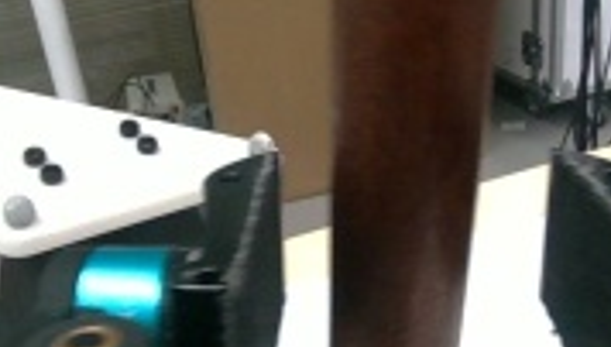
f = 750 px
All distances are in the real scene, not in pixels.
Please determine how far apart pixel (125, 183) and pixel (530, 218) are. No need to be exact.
Close to 0.5 m.
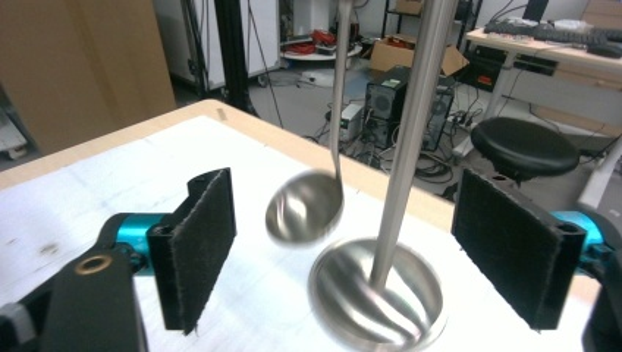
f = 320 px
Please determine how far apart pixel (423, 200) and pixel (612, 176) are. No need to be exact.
Close to 1.8 m.
